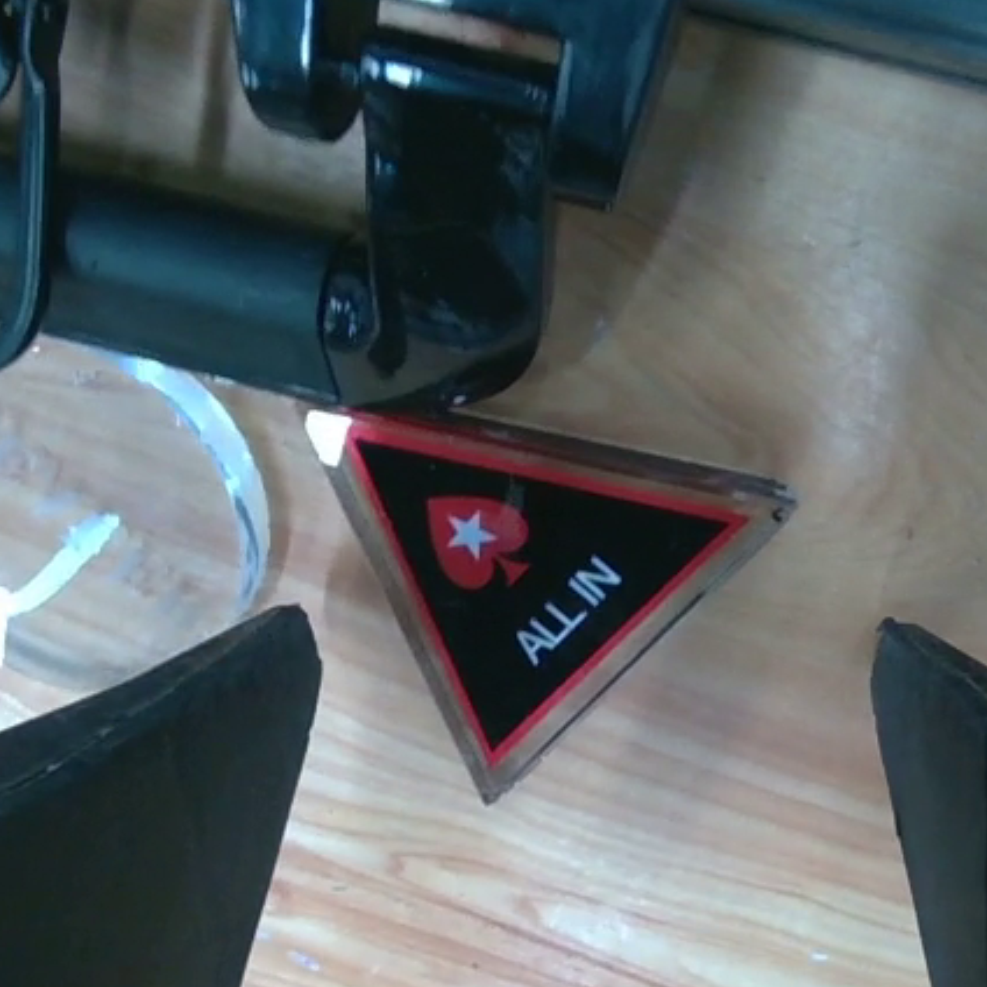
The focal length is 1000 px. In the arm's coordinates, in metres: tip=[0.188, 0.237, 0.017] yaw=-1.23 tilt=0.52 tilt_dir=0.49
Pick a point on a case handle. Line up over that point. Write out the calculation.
Case handle: pixel (3, 229)
Going straight down, the gripper lands at: (590, 634)
Error right in the picture ≈ -0.065 m
Error up in the picture ≈ 0.061 m
Picture right, in the arm's axes = (cos(yaw), sin(yaw)) = (cos(-1.23), sin(-1.23)) = (0.334, -0.942)
Picture up, in the arm's axes = (-sin(yaw), cos(yaw)) = (0.942, 0.334)
Move = error right × picture right + error up × picture up = -0.065 × (0.334, -0.942) + 0.061 × (0.942, 0.334) = (0.036, 0.082) m
Target = tip + move = (0.188, 0.237) + (0.036, 0.082) = (0.224, 0.319) m
Length of the move = √(0.036² + 0.082²) = 0.090 m
Lined up before the move (within 0.02 m)? 0.090 ≥ 0.02, so no
